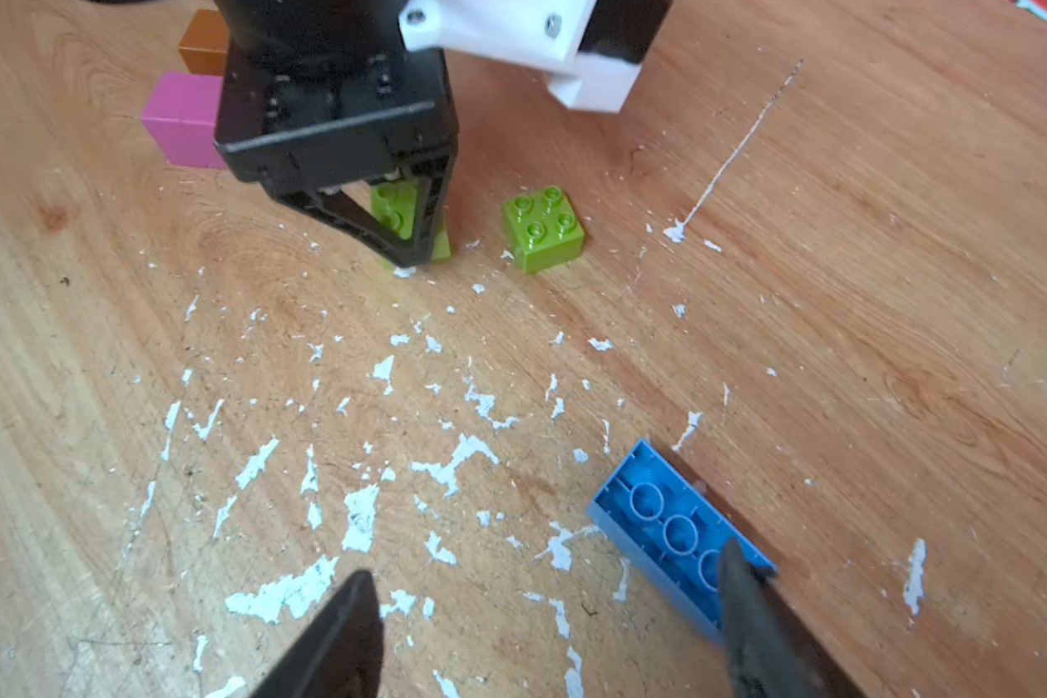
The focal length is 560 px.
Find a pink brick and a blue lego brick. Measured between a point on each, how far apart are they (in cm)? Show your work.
Pink brick: pixel (183, 104), depth ≈ 25.0 cm
Blue lego brick: pixel (649, 509), depth ≈ 22.0 cm
Difference across the image ≈ 25.7 cm
Depth difference = 25.0 − 22.0 = 3.0 cm
Distance = √(difference across the image² + depth difference²) = √(25.7² + 3.0²) = 25.9 cm
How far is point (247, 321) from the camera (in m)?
0.238
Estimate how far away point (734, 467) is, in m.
0.237
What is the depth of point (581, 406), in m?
0.240
